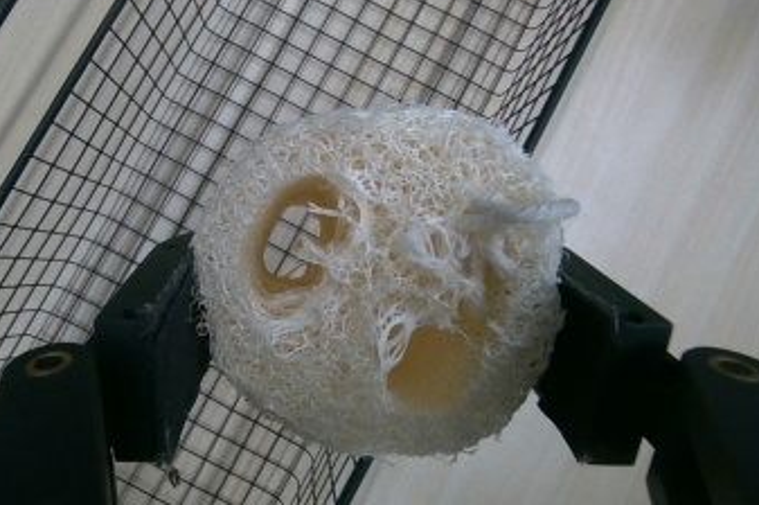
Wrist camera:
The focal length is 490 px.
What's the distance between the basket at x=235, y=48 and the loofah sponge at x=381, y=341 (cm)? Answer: approximately 20 centimeters
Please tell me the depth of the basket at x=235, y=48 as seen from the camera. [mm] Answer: approximately 242 millimeters
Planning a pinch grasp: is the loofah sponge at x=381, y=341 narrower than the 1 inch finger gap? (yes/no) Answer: no
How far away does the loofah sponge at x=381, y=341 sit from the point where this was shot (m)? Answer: approximately 0.08 meters
